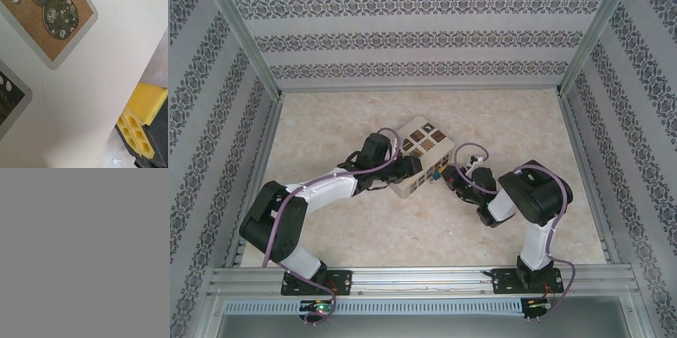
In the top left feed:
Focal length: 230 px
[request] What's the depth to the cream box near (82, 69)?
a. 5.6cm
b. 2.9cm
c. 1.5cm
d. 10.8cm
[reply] d. 10.8cm
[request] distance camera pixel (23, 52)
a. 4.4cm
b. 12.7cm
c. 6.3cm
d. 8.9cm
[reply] d. 8.9cm
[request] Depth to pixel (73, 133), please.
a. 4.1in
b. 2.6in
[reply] a. 4.1in
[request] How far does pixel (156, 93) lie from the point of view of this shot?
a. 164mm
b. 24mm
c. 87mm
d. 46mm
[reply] a. 164mm
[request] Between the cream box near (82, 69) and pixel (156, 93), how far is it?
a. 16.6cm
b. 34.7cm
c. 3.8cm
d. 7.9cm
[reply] d. 7.9cm
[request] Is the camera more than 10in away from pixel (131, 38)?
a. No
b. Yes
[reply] a. No
